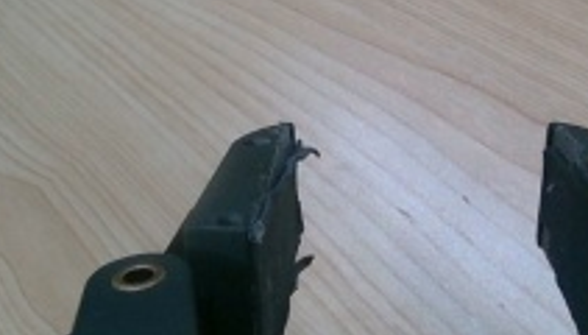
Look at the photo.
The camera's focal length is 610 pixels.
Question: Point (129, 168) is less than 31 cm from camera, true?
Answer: yes

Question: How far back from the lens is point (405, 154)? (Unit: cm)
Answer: about 18 cm

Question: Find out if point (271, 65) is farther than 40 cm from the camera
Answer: no

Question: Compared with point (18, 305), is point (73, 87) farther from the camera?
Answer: yes

